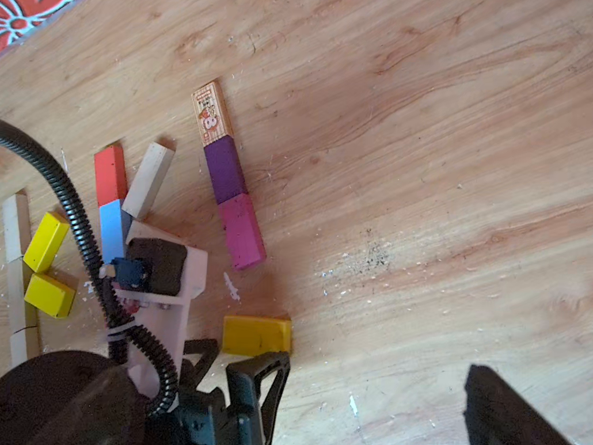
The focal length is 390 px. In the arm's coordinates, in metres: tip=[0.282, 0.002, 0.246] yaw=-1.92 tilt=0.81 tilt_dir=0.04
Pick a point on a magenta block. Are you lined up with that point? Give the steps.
Magenta block: at (244, 230)
Where the gripper would land if lowered straight down: (410, 319)
Error right in the picture ≈ -0.143 m
Error up in the picture ≈ 0.068 m
Picture right, in the arm's axes = (cos(yaw), sin(yaw)) = (cos(-1.92), sin(-1.92)) = (-0.342, -0.940)
Picture up, in the arm's axes = (-sin(yaw), cos(yaw)) = (0.940, -0.342)
Move = error right × picture right + error up × picture up = -0.143 × (-0.342, -0.940) + 0.068 × (0.940, -0.342) = (0.113, 0.111) m
New position = tip + move = (0.282, 0.002) + (0.113, 0.111) = (0.395, 0.113) m
Distance to move = √(0.113² + 0.111²) = 0.158 m
Lined up (within 0.02 m)? 0.158 ≥ 0.02, so no
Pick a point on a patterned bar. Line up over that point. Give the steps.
Patterned bar: at (213, 115)
Where the gripper would land if lowered straight down: (410, 319)
Error right in the picture ≈ -0.183 m
Error up in the picture ≈ 0.179 m
Picture right, in the arm's axes = (cos(yaw), sin(yaw)) = (cos(-1.92), sin(-1.92)) = (-0.342, -0.940)
Picture up, in the arm's axes = (-sin(yaw), cos(yaw)) = (0.940, -0.342)
Move = error right × picture right + error up × picture up = -0.183 × (-0.342, -0.940) + 0.179 × (0.940, -0.342) = (0.231, 0.111) m
New position = tip + move = (0.282, 0.002) + (0.231, 0.111) = (0.513, 0.113) m
Distance to move = √(0.231² + 0.111²) = 0.256 m
Lined up to begin with (within 0.02 m)? 0.256 ≥ 0.02, so no
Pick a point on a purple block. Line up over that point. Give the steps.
Purple block: at (224, 170)
Where the gripper would land if lowered straight down: (410, 319)
Error right in the picture ≈ -0.167 m
Error up in the picture ≈ 0.124 m
Picture right, in the arm's axes = (cos(yaw), sin(yaw)) = (cos(-1.92), sin(-1.92)) = (-0.342, -0.940)
Picture up, in the arm's axes = (-sin(yaw), cos(yaw)) = (0.940, -0.342)
Move = error right × picture right + error up × picture up = -0.167 × (-0.342, -0.940) + 0.124 × (0.940, -0.342) = (0.174, 0.115) m
New position = tip + move = (0.282, 0.002) + (0.174, 0.115) = (0.456, 0.117) m
Distance to move = √(0.174² + 0.115²) = 0.209 m
Lined up to begin with (within 0.02 m)? 0.209 ≥ 0.02, so no
